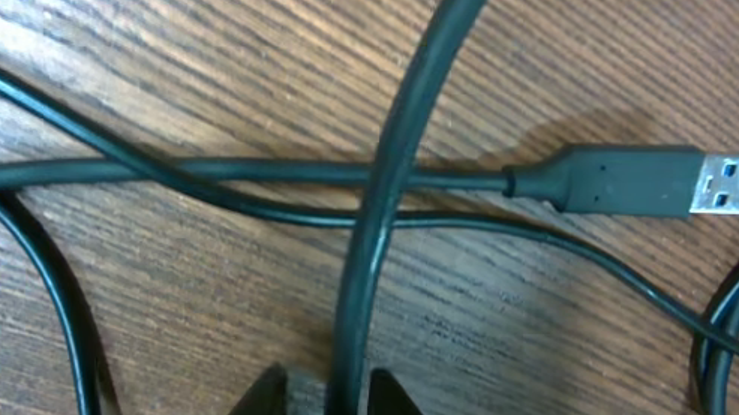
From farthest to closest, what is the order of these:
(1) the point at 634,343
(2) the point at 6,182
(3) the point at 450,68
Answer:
(1) the point at 634,343 → (3) the point at 450,68 → (2) the point at 6,182

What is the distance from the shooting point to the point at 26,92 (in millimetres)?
73

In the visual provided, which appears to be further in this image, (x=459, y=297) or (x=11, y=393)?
(x=459, y=297)

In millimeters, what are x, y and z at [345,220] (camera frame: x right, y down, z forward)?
(-5, 3, 93)

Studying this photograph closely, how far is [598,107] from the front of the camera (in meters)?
0.108

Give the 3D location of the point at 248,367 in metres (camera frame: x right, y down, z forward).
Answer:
(-0.024, 0.032, 0.093)

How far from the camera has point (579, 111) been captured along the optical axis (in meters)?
0.107

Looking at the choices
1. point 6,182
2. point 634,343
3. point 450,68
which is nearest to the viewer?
point 6,182

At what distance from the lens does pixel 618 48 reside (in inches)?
4.21

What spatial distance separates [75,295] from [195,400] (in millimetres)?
30

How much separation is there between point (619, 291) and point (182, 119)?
10.5cm

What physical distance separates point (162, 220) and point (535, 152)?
0.076m

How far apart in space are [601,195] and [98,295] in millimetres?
99

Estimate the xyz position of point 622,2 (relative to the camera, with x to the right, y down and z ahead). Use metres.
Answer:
(0.052, -0.043, 0.105)

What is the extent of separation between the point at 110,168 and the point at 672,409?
0.147m

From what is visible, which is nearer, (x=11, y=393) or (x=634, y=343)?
(x=11, y=393)

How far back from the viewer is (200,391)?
0.299 ft

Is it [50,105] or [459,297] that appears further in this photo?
[459,297]

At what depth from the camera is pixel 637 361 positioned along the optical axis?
12.5 centimetres

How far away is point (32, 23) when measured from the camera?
7.3cm

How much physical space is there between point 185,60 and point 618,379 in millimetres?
123

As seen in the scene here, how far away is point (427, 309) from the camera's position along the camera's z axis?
0.103 metres

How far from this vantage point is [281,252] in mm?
92
